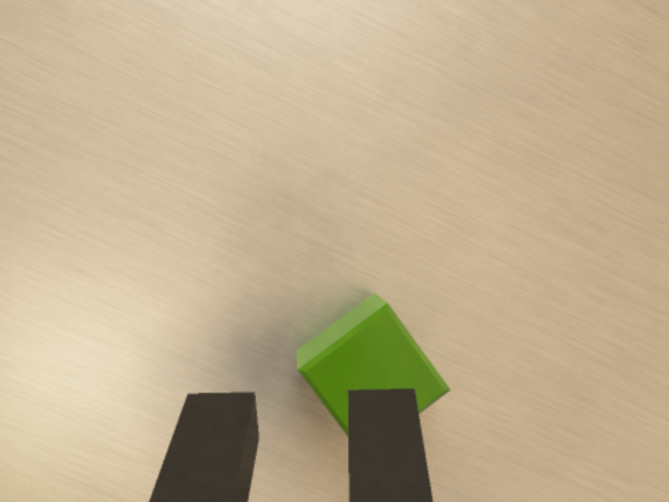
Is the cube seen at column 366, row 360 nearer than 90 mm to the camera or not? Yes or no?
No.

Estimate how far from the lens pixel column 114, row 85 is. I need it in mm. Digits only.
191

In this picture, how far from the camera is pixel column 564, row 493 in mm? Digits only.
205

